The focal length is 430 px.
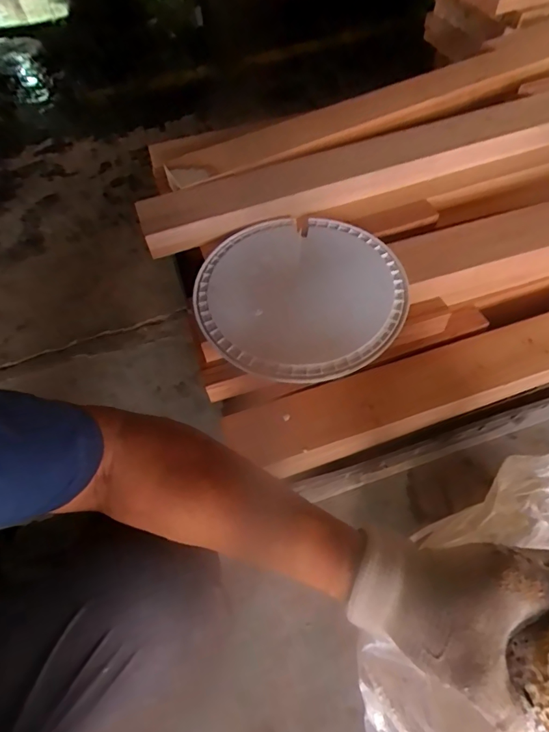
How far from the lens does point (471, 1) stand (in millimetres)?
1254

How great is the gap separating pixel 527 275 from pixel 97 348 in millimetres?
873

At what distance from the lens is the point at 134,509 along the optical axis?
0.331 metres

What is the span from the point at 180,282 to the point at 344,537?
870 millimetres

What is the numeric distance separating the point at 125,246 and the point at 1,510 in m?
1.088

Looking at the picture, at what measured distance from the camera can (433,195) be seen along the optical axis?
72.5 centimetres

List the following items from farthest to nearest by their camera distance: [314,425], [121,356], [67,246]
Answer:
[67,246]
[121,356]
[314,425]

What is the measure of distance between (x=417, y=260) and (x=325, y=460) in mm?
329

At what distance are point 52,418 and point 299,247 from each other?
1.486 feet

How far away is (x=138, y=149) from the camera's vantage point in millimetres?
1398

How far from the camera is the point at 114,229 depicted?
4.227 ft

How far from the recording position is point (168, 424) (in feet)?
1.218

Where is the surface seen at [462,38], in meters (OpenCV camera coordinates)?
(0.603, -1.050, 1.389)

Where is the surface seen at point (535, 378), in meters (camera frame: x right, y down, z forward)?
(0.385, 0.018, 0.642)

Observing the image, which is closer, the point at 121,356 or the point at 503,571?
the point at 503,571

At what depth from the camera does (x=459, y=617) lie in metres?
0.272

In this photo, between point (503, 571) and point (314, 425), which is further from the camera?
point (314, 425)

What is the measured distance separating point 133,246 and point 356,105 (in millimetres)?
722

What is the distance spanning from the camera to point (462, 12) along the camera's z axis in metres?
1.307

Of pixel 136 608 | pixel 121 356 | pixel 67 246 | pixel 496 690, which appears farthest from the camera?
pixel 67 246

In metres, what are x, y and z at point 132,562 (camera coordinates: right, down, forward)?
(-0.111, 0.153, 0.338)

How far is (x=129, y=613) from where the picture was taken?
1.042ft
